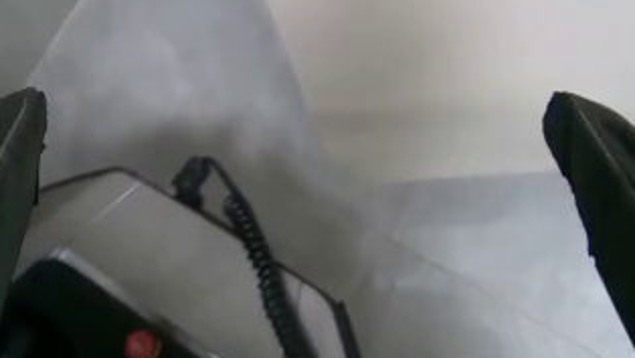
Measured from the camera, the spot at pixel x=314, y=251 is 777 millimeters away.
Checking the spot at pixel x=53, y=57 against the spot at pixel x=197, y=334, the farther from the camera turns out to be the spot at pixel x=53, y=57.
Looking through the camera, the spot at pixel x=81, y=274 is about 678 millimeters away.
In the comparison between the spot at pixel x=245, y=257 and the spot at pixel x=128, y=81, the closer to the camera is the spot at pixel x=245, y=257.
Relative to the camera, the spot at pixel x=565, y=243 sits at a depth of 718 millimeters.
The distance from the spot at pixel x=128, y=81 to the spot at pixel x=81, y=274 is 319 millimeters.
